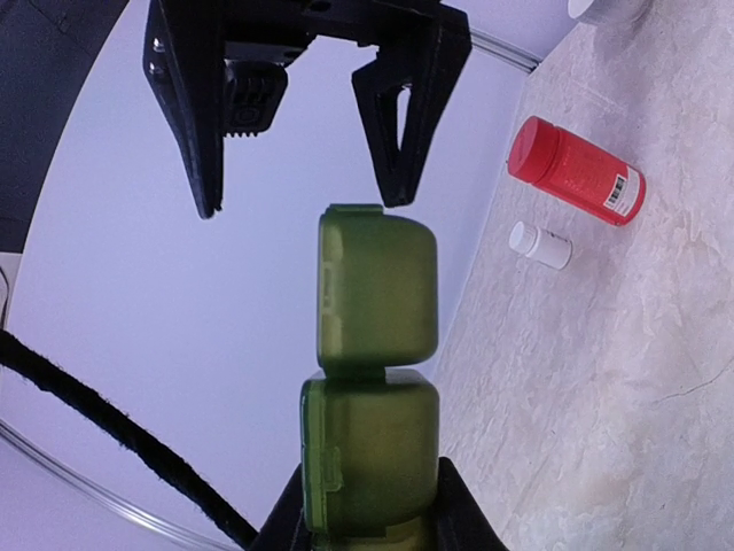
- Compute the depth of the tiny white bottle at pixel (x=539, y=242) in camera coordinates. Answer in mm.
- 361 millimeters
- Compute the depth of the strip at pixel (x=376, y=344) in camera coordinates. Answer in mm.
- 71 millimeters
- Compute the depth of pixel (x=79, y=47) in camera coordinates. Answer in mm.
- 2445 millimeters
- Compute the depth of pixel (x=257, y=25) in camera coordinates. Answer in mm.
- 139 millimeters
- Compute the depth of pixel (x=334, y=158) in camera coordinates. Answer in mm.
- 723 millimeters
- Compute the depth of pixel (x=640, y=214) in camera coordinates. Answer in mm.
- 266 millimeters
